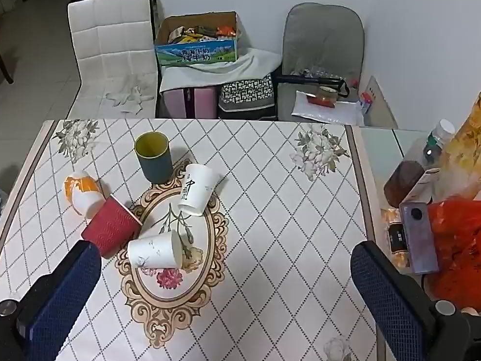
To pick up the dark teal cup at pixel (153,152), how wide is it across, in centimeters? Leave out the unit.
6.5

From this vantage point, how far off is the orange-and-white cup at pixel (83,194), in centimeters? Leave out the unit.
55.1

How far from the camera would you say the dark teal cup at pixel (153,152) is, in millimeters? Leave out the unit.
623

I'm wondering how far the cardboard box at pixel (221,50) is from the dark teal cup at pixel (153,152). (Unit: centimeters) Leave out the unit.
69.5

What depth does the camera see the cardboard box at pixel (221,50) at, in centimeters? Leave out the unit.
116.3

